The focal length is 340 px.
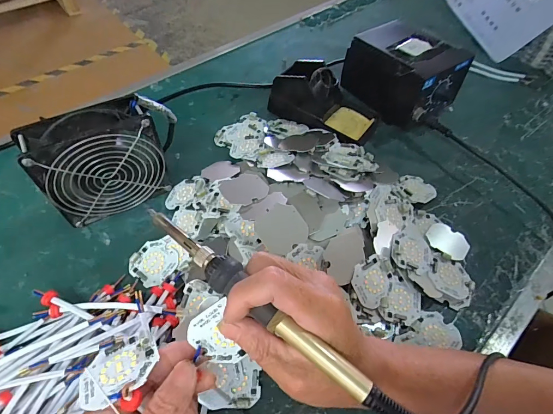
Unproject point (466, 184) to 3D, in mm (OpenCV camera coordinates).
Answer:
(255, -30, 452)

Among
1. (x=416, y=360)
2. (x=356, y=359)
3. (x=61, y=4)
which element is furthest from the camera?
(x=61, y=4)

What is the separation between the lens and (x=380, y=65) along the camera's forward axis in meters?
0.484

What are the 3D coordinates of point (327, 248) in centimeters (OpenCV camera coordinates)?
(5.0, 4.1, 33.3)

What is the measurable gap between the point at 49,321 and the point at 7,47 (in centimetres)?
224.9

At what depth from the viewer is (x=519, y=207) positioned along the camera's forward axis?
43.3 cm

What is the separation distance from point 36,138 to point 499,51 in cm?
73.2

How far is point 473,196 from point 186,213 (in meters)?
0.365

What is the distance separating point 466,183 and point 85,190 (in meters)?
0.463

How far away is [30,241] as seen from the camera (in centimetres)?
37.2

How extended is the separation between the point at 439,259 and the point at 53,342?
0.387 metres

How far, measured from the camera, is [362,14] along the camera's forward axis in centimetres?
69.9

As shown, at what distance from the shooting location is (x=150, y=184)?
0.387 metres

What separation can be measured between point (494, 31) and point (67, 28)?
220.8 cm

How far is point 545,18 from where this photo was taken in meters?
0.558

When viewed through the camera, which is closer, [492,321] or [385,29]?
[492,321]

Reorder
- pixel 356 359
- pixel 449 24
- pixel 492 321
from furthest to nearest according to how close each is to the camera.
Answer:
pixel 449 24
pixel 492 321
pixel 356 359

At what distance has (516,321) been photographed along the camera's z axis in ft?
1.138

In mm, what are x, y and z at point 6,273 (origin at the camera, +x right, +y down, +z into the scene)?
(-280, 69, 350)

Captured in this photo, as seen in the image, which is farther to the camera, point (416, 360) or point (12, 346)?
point (12, 346)

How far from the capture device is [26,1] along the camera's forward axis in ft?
5.919

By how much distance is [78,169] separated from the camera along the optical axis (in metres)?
0.326
